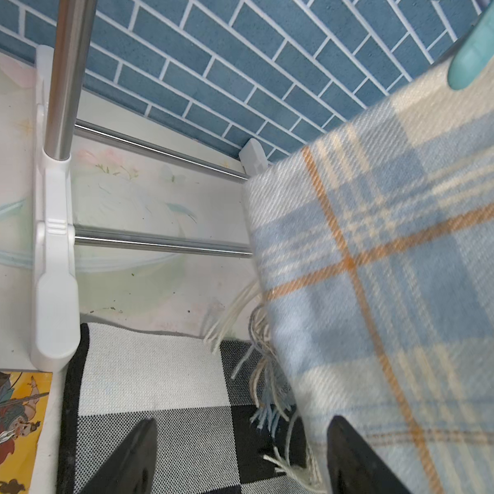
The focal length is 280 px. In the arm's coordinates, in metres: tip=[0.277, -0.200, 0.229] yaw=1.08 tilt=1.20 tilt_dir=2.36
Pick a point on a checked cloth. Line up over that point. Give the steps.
Checked cloth: at (449, 230)
Going straight down, the gripper lands at: (94, 455)
Gap right in the image ~ 0.088 m
Gap up in the image ~ 0.083 m
Image right, in the arm's axes = (cos(yaw), sin(yaw)) = (cos(1.08), sin(1.08)) = (0.471, 0.882)
Image up, in the arm's axes = (-sin(yaw), cos(yaw)) = (-0.882, 0.471)
Move = gap right * image right + gap up * image up = 0.088 * (0.471, 0.882) + 0.083 * (-0.882, 0.471) = (-0.032, 0.117) m
Target = tip + move = (0.277, -0.200) + (-0.032, 0.117) = (0.245, -0.083) m
Length of the move = sqrt((-0.032)**2 + 0.117**2) = 0.121 m
Lined up before moving (within 0.02 m)? 0.121 >= 0.02, so no
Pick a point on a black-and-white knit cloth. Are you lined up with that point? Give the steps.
Black-and-white knit cloth: at (136, 376)
Going straight down, the gripper lands at: (94, 455)
Gap right in the image ~ 0.022 m
Gap up in the image ~ 0.064 m
Image right, in the arm's axes = (cos(yaw), sin(yaw)) = (cos(1.08), sin(1.08)) = (0.471, 0.882)
Image up, in the arm's axes = (-sin(yaw), cos(yaw)) = (-0.882, 0.471)
Move = gap right * image right + gap up * image up = 0.022 * (0.471, 0.882) + 0.064 * (-0.882, 0.471) = (-0.046, 0.050) m
Target = tip + move = (0.277, -0.200) + (-0.046, 0.050) = (0.231, -0.150) m
Length of the move = sqrt((-0.046)**2 + 0.050**2) = 0.068 m
Lined up (within 0.02 m)? 0.068 >= 0.02, so no
